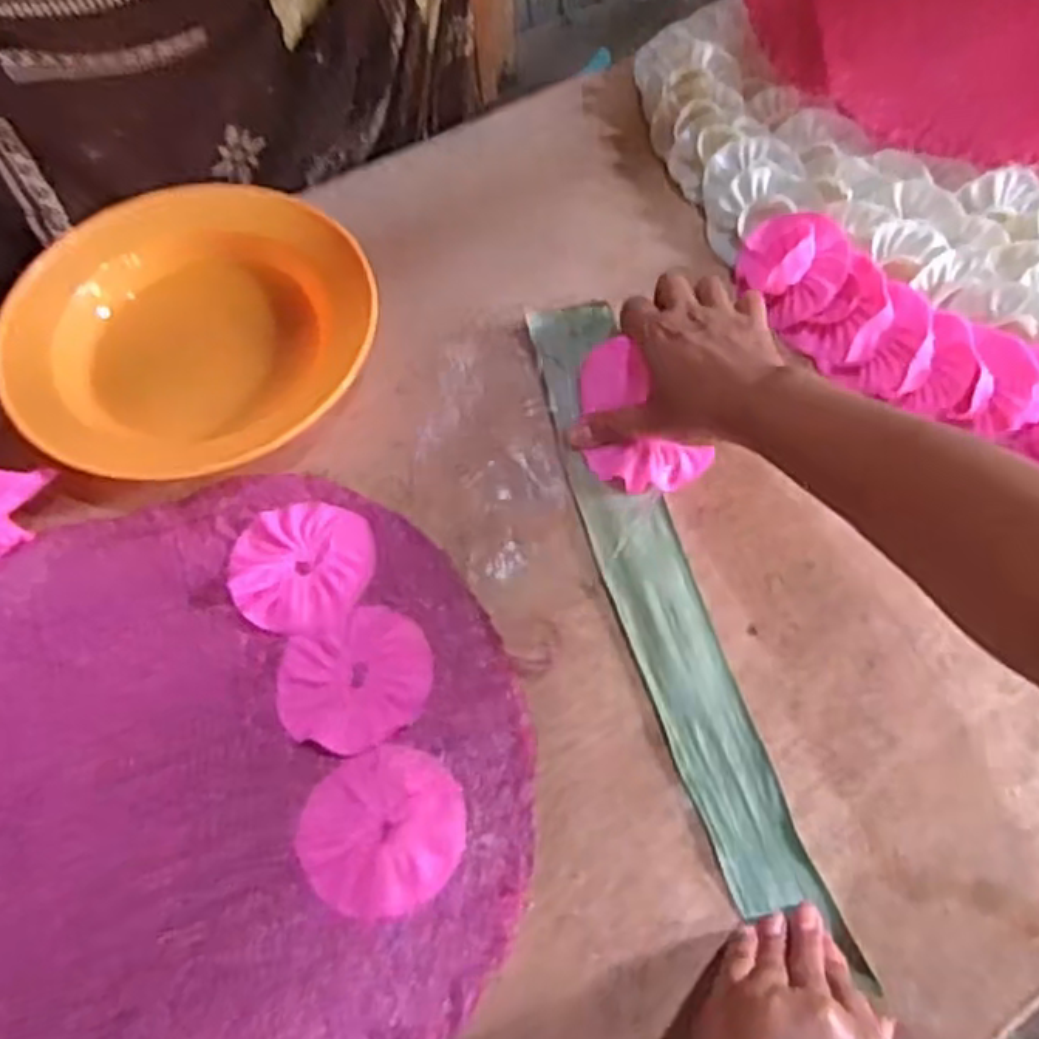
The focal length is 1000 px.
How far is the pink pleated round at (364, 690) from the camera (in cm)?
53.2
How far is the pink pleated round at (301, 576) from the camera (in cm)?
56.4
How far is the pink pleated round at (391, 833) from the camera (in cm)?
49.3
